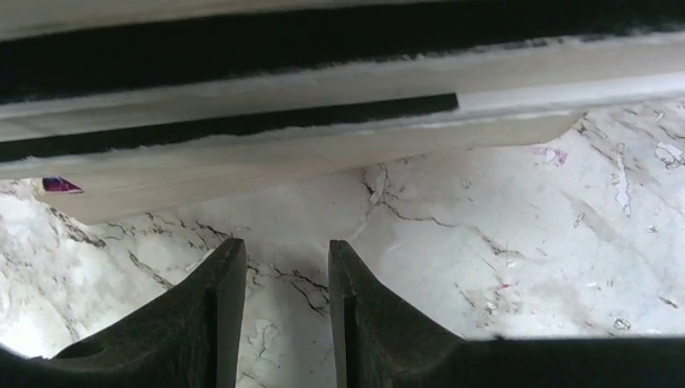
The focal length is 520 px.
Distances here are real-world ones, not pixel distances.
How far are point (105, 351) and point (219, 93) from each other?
42 millimetres

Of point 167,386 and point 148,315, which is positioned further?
point 148,315

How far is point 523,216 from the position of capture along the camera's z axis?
0.551ft

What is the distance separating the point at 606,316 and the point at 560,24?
10.9cm

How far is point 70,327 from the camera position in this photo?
0.174 m

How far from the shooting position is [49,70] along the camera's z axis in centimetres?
8.0

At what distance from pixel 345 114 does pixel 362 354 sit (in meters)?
0.041

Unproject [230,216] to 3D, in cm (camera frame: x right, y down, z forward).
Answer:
(-3.9, 0.8, 18.0)

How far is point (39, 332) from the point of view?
6.88 inches

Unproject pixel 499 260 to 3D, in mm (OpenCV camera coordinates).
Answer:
(48, 20, 165)

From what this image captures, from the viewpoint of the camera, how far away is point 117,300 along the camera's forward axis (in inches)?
6.89

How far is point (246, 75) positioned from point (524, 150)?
12.1 cm

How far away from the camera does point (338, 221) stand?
6.88 inches

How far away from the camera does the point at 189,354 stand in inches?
2.92

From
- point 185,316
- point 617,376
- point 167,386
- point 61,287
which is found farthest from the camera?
point 61,287

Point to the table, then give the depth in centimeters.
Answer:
(636, 207), 16.5 centimeters

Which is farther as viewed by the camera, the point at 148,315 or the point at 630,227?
the point at 630,227

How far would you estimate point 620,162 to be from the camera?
0.557 ft
